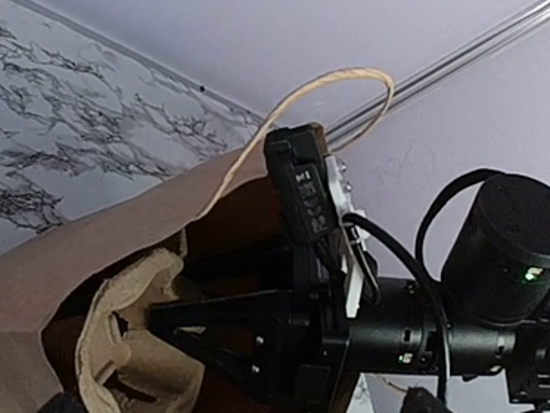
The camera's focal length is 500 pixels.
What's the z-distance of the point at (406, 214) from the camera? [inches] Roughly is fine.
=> About 39 in.
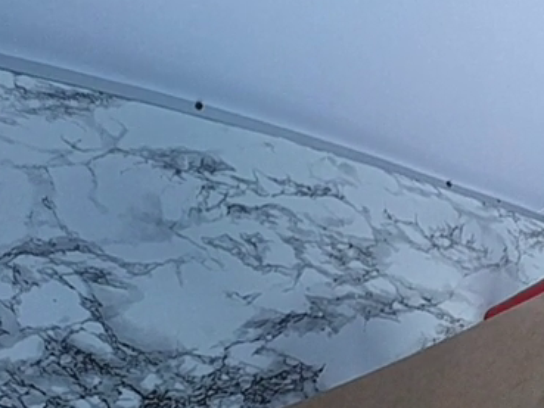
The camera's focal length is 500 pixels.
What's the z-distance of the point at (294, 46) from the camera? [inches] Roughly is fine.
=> About 21 in.
